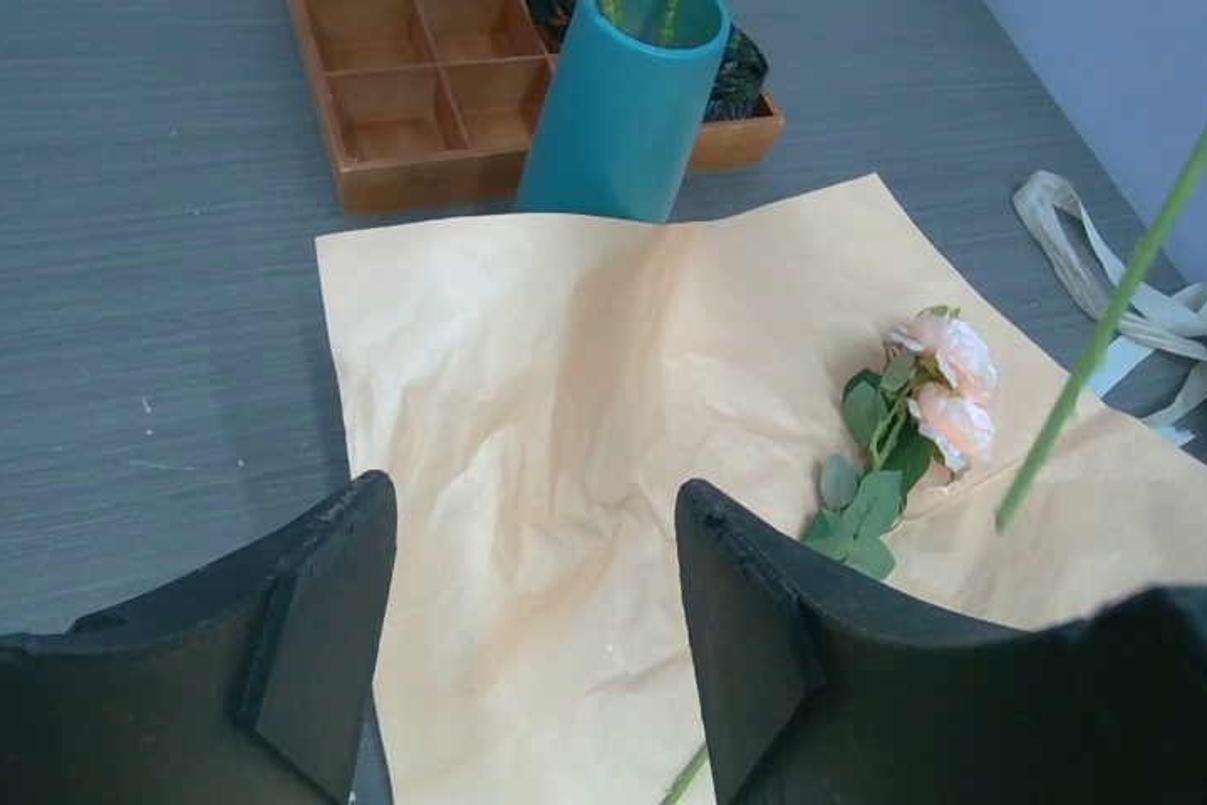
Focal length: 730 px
1. Which half of the photo, left or right, would you crop off to keep the rose near <937, 336>?
[a] right
[b] left
b
2. If the gripper were directly over the vase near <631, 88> but should be over the rose near <937, 336>, which way should it shift to correct the error, left or right?
[a] left
[b] right
b
